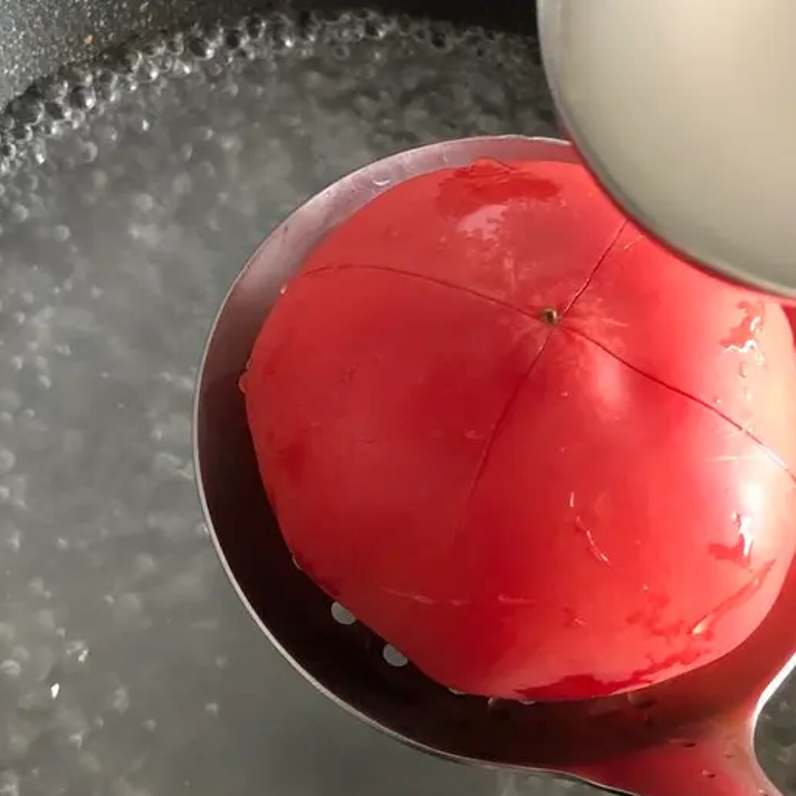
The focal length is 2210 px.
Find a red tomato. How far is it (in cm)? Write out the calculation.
Location: (530, 435)
Edges: (293, 282), (771, 598)
Span in the image = sqrt((771 - 293)^2 + (598 - 282)^2) = 573 px
Actual span ≈ 7.6 cm
Depth = focal length * actual span / span in the image = 2210 * 7.6 / 573 = 29.3 cm
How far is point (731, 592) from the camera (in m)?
0.296
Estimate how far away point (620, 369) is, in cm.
28.6
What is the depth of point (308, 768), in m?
0.357
